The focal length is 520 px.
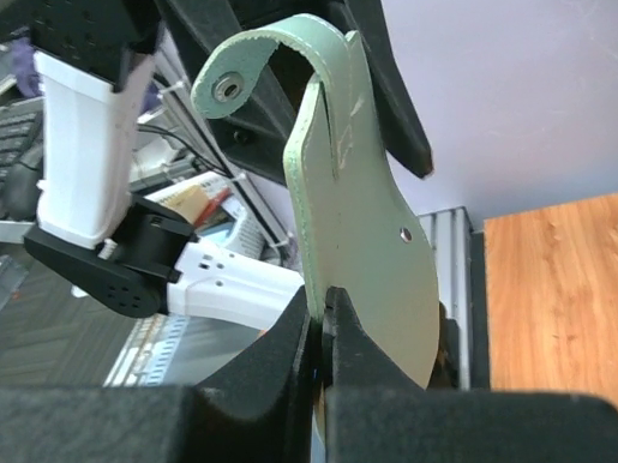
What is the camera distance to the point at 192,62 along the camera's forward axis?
19.3cm

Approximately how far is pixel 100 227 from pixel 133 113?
0.114 metres

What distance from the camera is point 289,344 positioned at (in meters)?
0.098

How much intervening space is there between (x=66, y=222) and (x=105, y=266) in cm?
4.7

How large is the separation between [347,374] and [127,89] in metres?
0.307

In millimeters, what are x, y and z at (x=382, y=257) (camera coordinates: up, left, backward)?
(-9, -25, -172)

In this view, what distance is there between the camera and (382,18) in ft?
0.626

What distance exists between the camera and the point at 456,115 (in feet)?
2.171

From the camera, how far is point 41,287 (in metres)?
3.224

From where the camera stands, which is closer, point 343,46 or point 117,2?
point 343,46

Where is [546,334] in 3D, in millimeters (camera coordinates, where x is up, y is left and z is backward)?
(-113, -261, -548)

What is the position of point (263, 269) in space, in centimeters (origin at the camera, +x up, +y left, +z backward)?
(-3.5, 4.1, -48.5)

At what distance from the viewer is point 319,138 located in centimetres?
13.1

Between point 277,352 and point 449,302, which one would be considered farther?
point 449,302

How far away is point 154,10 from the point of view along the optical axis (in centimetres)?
29.5

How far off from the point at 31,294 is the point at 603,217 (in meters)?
3.305

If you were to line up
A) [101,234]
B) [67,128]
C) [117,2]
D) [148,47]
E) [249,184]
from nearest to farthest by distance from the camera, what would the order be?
[117,2], [148,47], [67,128], [101,234], [249,184]

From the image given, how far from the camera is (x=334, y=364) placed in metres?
0.089

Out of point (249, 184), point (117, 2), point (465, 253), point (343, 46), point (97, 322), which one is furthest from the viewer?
point (97, 322)

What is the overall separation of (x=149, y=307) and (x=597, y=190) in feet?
1.913

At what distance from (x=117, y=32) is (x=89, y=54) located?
2.9 centimetres

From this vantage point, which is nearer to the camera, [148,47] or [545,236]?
[148,47]

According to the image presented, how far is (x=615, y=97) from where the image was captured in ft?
1.934
